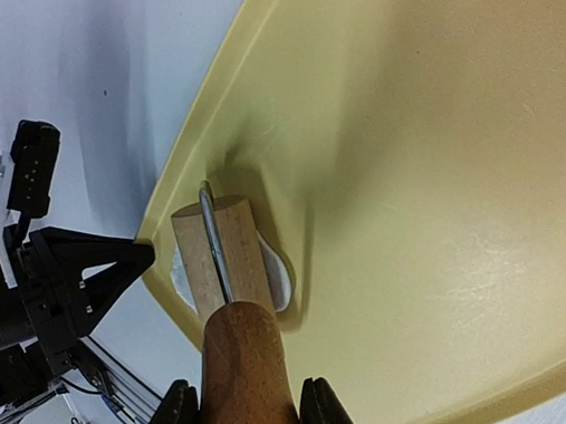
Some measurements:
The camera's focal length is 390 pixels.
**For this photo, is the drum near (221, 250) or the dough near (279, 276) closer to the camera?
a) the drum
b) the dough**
a) the drum

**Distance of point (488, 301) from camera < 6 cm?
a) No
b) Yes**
a) No

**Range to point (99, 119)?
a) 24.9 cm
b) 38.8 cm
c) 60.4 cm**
a) 24.9 cm

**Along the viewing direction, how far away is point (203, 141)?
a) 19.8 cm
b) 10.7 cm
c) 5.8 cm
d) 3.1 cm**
a) 19.8 cm

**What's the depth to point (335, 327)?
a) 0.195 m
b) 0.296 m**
a) 0.195 m

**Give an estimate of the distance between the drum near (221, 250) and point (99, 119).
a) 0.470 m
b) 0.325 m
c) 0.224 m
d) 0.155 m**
d) 0.155 m

